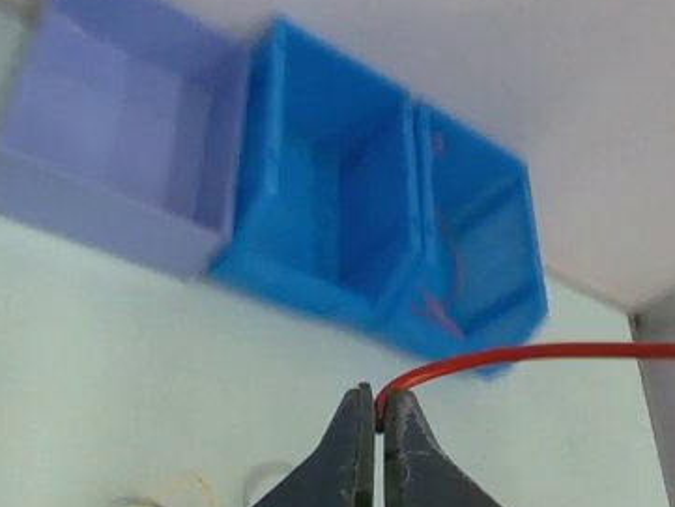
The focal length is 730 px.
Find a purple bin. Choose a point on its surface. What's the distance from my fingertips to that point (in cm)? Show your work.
Where the fingertips would meet: at (378, 408), depth ≈ 14.9 cm
Purple bin: at (116, 143), depth ≈ 60.8 cm
Ahead = object depth − fingertip depth = 60.8 − 14.9 = 45.9 cm
Right of the fingertips ≈ -22.5 cm
Down from the fingertips ≈ -16.7 cm
Straight-line distance = √(ahead² + right² + down²) = √(45.9² + (-22.5)² + (-16.7)²) = 53.8 cm
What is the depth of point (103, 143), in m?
0.600
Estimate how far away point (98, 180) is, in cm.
58.2
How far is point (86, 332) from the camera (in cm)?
52.4
